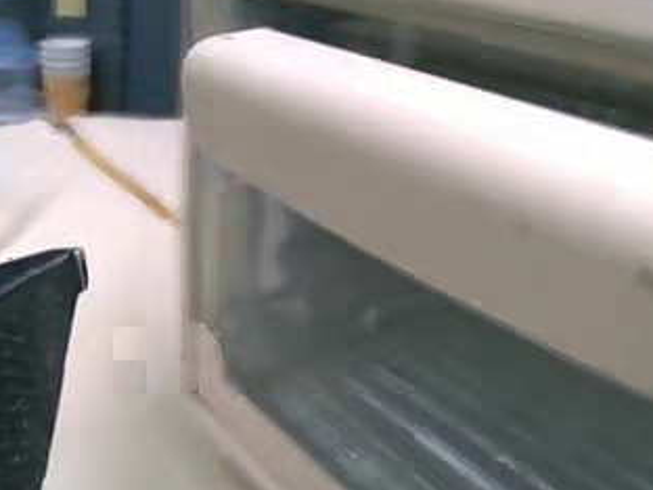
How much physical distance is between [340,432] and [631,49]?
0.569 ft

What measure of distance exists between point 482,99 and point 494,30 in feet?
0.187

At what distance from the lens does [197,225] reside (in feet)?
0.966

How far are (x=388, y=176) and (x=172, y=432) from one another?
230 mm

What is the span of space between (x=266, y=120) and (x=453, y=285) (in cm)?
5.2

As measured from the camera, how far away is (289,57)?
161mm

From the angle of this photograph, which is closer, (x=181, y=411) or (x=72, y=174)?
(x=181, y=411)

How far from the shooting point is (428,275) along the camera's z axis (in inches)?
5.15

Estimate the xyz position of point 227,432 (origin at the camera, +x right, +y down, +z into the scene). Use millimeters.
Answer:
(-35, 65, 289)

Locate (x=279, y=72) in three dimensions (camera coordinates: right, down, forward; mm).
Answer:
(-9, -33, 157)

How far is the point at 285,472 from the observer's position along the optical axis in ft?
0.871

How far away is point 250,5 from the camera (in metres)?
0.266

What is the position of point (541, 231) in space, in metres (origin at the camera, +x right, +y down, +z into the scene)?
(0.027, -0.002, 0.105)

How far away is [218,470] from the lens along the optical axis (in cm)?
31.1

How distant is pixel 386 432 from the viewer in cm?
28.5

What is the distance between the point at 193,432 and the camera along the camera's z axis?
332 mm

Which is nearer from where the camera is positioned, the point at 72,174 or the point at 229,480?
the point at 229,480

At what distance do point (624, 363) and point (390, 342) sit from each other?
223 mm

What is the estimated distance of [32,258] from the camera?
9.4cm

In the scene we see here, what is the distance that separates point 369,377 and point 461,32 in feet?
0.517
